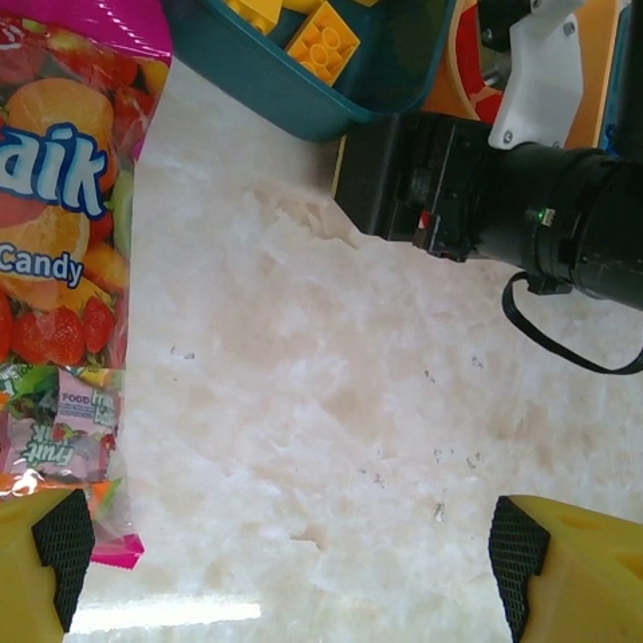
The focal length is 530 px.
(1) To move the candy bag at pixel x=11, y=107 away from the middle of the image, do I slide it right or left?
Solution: Left.
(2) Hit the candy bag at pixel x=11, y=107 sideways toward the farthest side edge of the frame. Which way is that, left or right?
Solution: Right.
